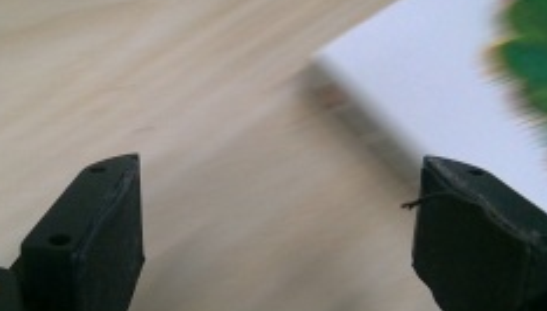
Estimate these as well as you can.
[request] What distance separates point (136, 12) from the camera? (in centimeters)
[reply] 14.2
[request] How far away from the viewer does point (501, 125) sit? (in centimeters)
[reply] 13.3
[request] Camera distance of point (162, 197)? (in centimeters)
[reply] 11.7
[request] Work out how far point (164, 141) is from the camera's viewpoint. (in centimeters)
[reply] 12.4
